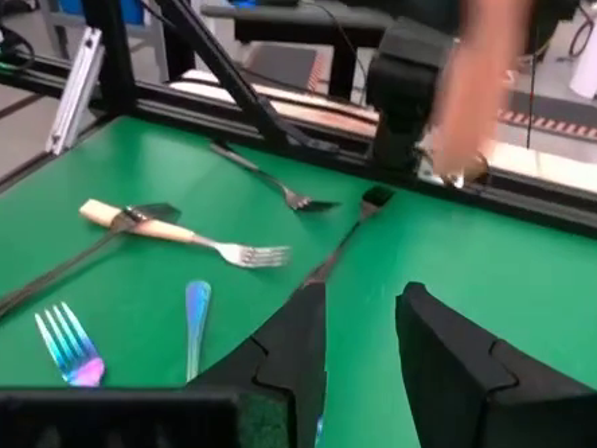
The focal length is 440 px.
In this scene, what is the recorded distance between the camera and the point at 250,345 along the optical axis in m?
0.072

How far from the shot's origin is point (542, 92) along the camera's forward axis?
3.030 meters

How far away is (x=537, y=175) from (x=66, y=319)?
51.7 centimetres

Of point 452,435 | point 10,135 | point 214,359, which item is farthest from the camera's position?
point 10,135

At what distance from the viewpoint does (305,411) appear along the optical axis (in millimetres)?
72

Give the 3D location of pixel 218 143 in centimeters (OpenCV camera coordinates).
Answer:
(-9.8, -9.9, 54.4)

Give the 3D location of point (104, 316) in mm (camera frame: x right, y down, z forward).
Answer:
(-150, 72, 343)

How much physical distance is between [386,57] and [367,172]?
133mm

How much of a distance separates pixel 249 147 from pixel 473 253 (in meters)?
0.291

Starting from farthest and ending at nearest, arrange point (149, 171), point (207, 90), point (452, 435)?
1. point (207, 90)
2. point (149, 171)
3. point (452, 435)

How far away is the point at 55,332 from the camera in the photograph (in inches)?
12.65

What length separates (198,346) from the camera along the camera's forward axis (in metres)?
0.325

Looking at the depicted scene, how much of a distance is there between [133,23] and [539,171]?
2098 mm

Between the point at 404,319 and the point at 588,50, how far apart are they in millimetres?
3725

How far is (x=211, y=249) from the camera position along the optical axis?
407 mm

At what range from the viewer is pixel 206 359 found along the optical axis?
12.59 inches

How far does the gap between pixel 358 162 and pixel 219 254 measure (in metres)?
0.207

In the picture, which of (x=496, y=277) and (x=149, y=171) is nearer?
(x=496, y=277)

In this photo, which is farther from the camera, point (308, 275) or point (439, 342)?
point (308, 275)

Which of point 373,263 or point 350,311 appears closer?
point 350,311

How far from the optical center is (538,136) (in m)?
2.486

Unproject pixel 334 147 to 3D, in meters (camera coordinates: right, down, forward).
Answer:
(0.044, -0.092, 0.524)

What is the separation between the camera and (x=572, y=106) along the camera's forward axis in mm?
2869
